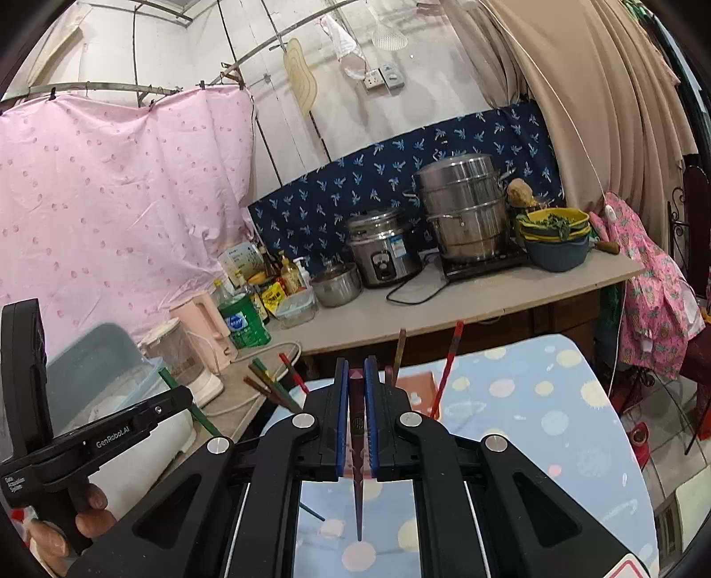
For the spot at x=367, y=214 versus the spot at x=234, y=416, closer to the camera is the spot at x=234, y=416.
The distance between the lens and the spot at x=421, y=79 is 934 millimetres.
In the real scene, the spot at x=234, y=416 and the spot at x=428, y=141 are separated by 1143 millimetres, point to point.
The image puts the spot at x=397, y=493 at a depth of 320 millimetres.
